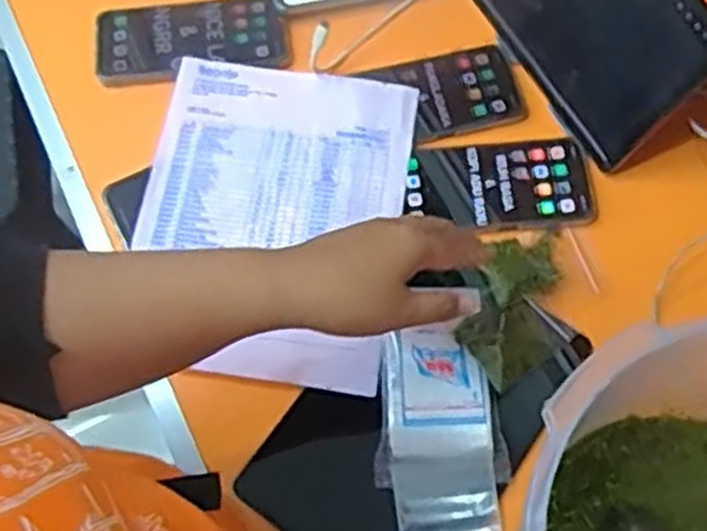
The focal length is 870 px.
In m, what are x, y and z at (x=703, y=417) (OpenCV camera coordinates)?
(0.240, 0.104, 0.589)

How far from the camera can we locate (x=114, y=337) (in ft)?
1.550

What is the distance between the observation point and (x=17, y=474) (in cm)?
29.2

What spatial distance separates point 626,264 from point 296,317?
328 mm

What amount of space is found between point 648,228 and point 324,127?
0.287 meters

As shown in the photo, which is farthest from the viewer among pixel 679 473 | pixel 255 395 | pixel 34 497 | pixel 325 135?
pixel 325 135

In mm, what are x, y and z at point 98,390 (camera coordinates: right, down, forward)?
(-144, 71, 499)

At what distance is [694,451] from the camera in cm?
59.0

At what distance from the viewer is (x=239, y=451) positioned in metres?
0.649

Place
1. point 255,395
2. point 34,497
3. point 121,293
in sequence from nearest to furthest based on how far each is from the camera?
point 34,497 → point 121,293 → point 255,395

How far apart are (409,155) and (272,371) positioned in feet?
0.714

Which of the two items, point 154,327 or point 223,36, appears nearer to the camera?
point 154,327

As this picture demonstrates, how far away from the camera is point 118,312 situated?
0.473m

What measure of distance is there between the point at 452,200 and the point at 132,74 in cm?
30.9

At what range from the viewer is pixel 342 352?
670 mm

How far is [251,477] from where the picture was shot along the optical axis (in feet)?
2.666

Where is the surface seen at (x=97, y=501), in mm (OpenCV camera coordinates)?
(-90, 83, 313)

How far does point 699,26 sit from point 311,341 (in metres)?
0.379

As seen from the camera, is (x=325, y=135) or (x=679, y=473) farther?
(x=325, y=135)

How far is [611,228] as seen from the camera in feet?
2.353

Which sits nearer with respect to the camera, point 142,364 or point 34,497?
point 34,497

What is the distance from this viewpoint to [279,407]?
66.4cm

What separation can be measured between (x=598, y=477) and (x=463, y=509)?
0.329ft
